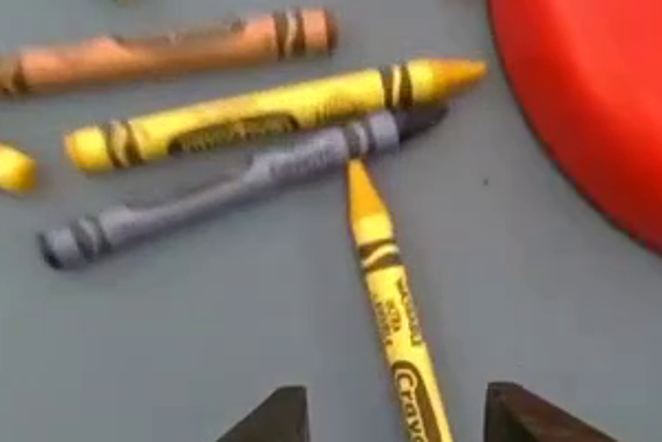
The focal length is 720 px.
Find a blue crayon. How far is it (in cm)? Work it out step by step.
Location: (76, 244)
Endpoints: (45, 256), (445, 110)
Size in the image = sqrt((445 - 45)^2 + (256 - 110)^2) = 426 px
True size ≈ 9.1 cm
Distance = focal length * true size / size in the image = 720 * 9.1 / 426 = 15.4 cm
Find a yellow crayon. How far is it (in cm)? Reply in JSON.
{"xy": [369, 222], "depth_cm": 15.2}
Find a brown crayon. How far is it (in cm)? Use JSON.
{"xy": [248, 40], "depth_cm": 15.5}
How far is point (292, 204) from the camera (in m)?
0.16
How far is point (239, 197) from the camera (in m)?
0.15
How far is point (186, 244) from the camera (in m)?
0.16
